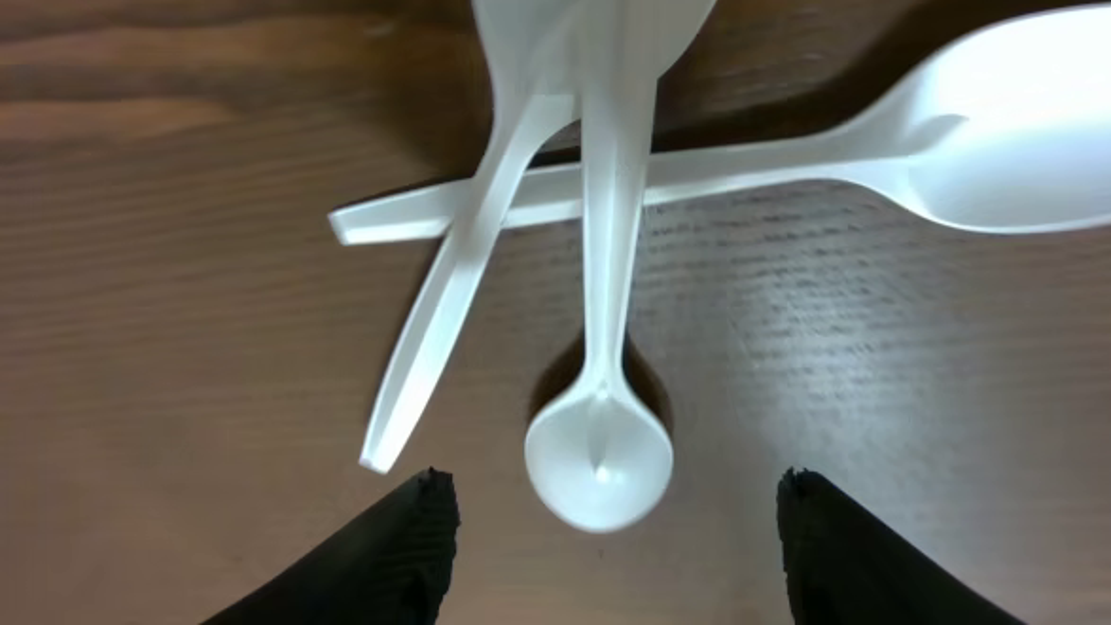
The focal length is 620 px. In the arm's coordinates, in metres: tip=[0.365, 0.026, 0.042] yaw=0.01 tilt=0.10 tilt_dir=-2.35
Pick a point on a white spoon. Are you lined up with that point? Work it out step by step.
White spoon: pixel (1074, 86)
Where the gripper would land: (618, 348)
Offset right in the image ≈ 0.071 m
Offset up in the image ≈ 0.057 m
Image right, in the arm's axes = (cos(yaw), sin(yaw)) = (cos(0.01), sin(0.01)) = (1.000, 0.010)
Image up, in the arm's axes = (-sin(yaw), cos(yaw)) = (-0.010, 1.000)
Move = offset right · image right + offset up · image up = 0.071 · (1.000, 0.010) + 0.057 · (-0.010, 1.000) = (0.070, 0.058) m
New position = tip + move = (0.365, 0.026) + (0.070, 0.058) = (0.435, 0.084) m
Length of the move = √(0.070² + 0.058²) = 0.091 m
Lined up (within 0.02 m)? 0.091 ≥ 0.02, so no
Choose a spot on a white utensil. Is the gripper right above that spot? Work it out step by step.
White utensil: pixel (599, 447)
Where the gripper would land: (618, 348)
Offset right in the image ≈ -0.004 m
Offset up in the image ≈ -0.028 m
Image right, in the arm's axes = (cos(yaw), sin(yaw)) = (cos(0.01), sin(0.01)) = (1.000, 0.010)
Image up, in the arm's axes = (-sin(yaw), cos(yaw)) = (-0.010, 1.000)
Move = offset right · image right + offset up · image up = -0.004 · (1.000, 0.010) + (-0.028) · (-0.010, 1.000) = (-0.004, -0.028) m
New position = tip + move = (0.365, 0.026) + (-0.004, -0.028) = (0.361, -0.002) m
Length of the move = √((-0.004)² + (-0.028)²) = 0.028 m
Lined up (within 0.02 m)? 0.028 ≥ 0.02, so no
